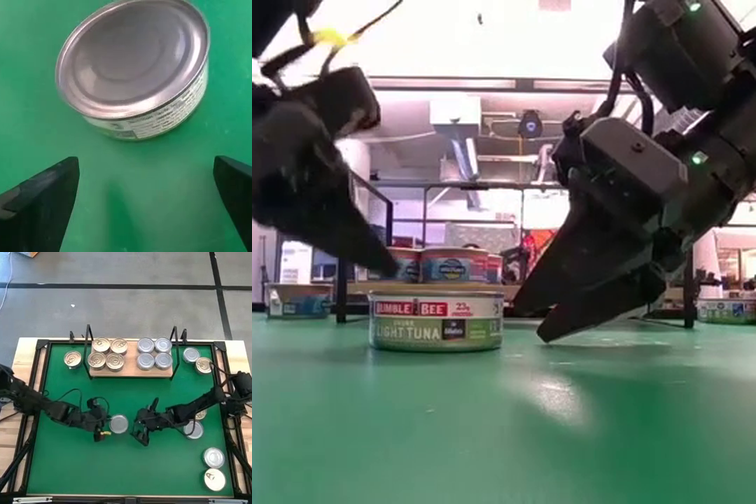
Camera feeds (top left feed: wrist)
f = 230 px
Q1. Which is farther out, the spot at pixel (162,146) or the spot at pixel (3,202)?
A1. The spot at pixel (162,146)

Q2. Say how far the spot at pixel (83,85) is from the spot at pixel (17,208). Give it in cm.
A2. 6.7 cm

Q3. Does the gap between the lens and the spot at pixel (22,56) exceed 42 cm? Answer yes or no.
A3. No

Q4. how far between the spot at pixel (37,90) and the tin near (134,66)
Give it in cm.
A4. 10.1 cm

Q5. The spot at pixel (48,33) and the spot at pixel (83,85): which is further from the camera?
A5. The spot at pixel (48,33)

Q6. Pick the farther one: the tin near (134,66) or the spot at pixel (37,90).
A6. The spot at pixel (37,90)

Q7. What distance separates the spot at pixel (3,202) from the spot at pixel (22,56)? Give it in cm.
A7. 17.4 cm

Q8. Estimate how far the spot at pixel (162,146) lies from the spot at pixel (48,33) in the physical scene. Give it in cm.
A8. 15.6 cm

